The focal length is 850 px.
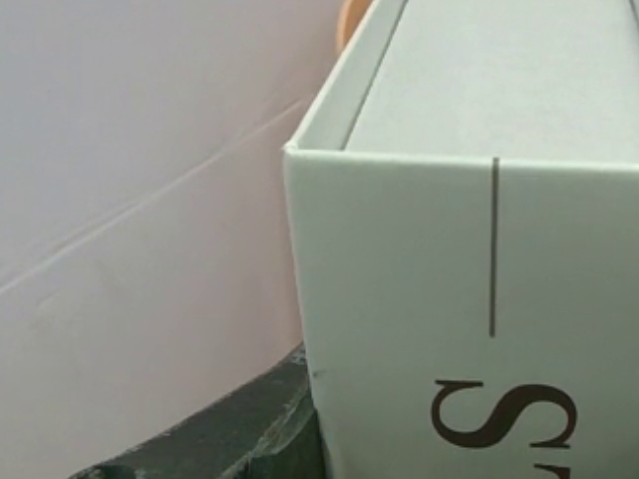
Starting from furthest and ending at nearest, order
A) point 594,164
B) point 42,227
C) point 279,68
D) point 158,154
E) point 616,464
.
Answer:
1. point 279,68
2. point 158,154
3. point 42,227
4. point 616,464
5. point 594,164

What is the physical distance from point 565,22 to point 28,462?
0.21 meters

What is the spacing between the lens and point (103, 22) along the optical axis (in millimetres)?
267

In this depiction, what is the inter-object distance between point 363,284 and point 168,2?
0.21 m

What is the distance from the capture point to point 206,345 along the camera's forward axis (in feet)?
1.02

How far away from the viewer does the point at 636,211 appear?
77 mm

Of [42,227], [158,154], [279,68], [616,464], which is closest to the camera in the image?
[616,464]

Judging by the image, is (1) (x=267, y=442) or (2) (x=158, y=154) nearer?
(1) (x=267, y=442)

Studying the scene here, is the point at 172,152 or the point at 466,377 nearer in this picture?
the point at 466,377

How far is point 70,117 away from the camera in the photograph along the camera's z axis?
26.4 centimetres

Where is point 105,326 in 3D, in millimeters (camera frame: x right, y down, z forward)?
(-63, 26, 282)

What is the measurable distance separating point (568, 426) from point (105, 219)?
206mm

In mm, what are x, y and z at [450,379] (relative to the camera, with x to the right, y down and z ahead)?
(15, 15, 94)

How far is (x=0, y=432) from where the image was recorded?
26.3cm

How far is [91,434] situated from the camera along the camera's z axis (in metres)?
0.28

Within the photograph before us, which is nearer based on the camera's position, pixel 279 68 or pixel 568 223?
pixel 568 223

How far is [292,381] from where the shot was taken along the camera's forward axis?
0.347 ft

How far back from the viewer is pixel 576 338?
0.286ft

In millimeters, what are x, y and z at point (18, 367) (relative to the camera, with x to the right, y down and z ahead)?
(-82, 36, 264)

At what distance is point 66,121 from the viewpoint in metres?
0.26

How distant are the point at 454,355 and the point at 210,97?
0.22 meters

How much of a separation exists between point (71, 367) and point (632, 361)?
217 millimetres

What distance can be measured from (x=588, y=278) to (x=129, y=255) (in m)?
0.22
